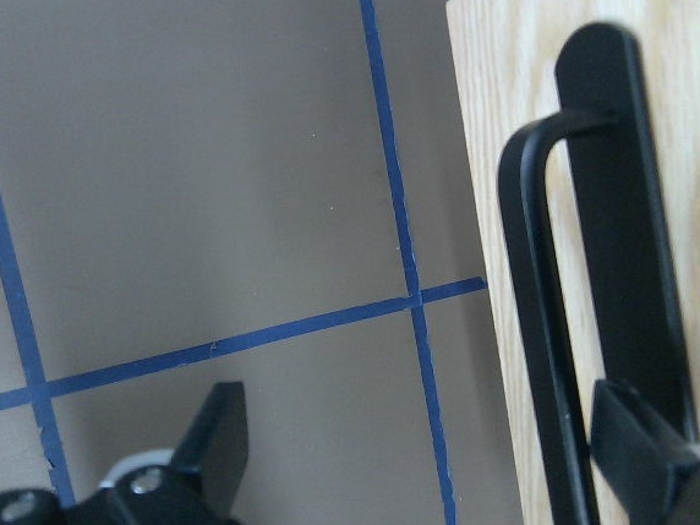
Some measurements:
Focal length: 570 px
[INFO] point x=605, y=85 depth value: 7.4 inches
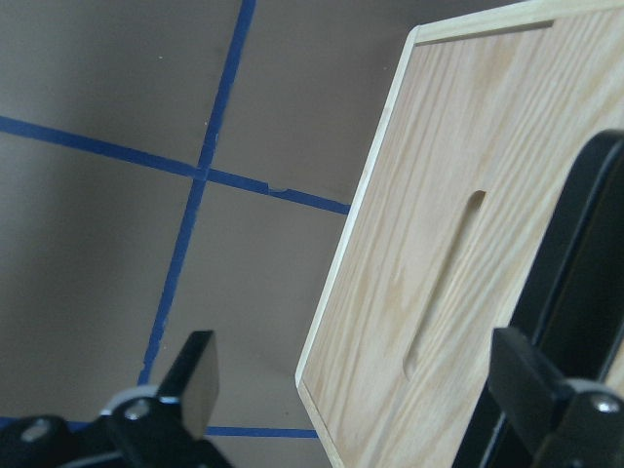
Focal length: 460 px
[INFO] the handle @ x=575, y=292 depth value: 6.0 inches
